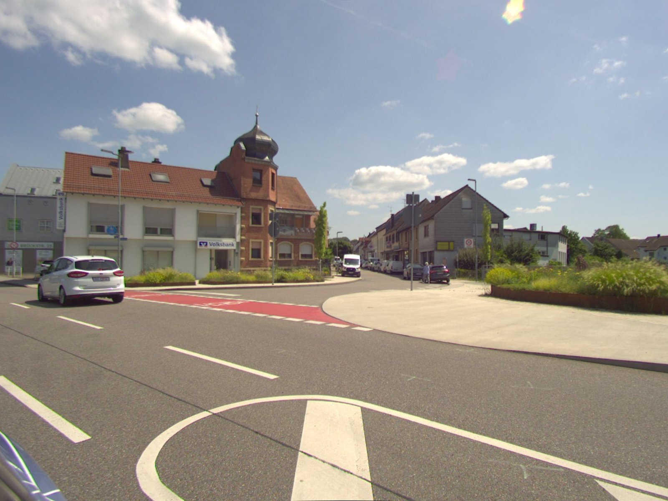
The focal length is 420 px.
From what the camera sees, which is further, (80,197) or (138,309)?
(80,197)

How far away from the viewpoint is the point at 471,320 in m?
9.18

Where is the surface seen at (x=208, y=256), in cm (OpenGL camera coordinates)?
(-1011, -44, -3398)

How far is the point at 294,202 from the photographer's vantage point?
4211 centimetres

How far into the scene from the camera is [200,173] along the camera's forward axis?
3763cm

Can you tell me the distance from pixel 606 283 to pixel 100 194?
99.3 ft

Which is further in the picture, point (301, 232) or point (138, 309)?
point (301, 232)

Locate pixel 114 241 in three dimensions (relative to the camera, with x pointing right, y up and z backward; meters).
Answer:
(-15.74, 0.60, -30.46)

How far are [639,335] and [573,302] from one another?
149 inches

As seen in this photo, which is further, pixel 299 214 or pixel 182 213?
pixel 299 214

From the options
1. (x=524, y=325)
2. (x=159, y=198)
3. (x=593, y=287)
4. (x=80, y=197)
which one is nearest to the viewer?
(x=524, y=325)

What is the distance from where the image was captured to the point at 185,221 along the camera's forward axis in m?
32.8

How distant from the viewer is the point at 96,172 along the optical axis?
3144cm

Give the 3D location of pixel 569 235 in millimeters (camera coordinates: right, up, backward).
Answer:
(42980, 2603, -74623)

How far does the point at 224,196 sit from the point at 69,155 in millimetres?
11694

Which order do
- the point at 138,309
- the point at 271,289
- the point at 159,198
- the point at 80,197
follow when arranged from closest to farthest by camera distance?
the point at 138,309, the point at 271,289, the point at 80,197, the point at 159,198

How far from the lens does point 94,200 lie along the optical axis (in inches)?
1161

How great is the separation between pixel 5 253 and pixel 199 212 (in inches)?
1081

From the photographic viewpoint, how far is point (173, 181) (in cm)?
3471

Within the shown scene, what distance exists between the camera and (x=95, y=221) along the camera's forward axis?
97.3ft

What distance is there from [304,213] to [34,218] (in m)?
30.2

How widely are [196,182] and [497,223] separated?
101ft

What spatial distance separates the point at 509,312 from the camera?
32.9 feet
